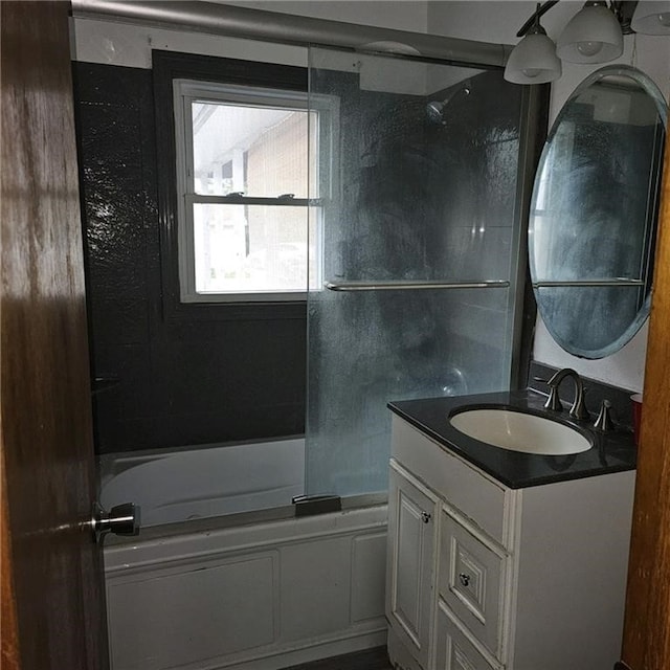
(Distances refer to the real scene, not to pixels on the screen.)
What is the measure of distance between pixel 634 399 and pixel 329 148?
1.15 m

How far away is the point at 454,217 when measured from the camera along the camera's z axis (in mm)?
2084

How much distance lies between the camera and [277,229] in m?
2.85

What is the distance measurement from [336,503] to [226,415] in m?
1.04

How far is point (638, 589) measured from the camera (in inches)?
24.4

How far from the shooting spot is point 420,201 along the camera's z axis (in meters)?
2.02

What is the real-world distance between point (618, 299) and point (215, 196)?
1.78m

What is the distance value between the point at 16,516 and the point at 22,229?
0.23m

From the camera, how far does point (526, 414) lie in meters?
1.77

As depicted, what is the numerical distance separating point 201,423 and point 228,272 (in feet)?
2.42

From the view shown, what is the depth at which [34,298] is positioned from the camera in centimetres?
54

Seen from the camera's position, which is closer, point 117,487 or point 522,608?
point 522,608

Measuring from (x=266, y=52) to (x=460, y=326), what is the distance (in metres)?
1.53

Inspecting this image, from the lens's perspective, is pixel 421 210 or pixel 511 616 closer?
pixel 511 616

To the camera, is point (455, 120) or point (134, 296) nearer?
point (455, 120)

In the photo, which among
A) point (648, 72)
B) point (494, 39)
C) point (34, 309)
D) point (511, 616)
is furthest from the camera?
point (494, 39)

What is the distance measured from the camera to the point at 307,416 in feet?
6.59

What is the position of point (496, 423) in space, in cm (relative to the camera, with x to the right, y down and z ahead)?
(50, 27, 181)

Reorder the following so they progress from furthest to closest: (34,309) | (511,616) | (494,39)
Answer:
(494,39)
(511,616)
(34,309)

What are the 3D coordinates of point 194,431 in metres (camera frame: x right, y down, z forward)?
(-0.68, 0.46, 2.80)

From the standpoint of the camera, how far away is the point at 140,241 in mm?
2576

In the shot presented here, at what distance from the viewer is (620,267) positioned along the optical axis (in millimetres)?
1737

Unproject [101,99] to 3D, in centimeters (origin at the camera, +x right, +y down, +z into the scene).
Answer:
(-97, -98, 242)
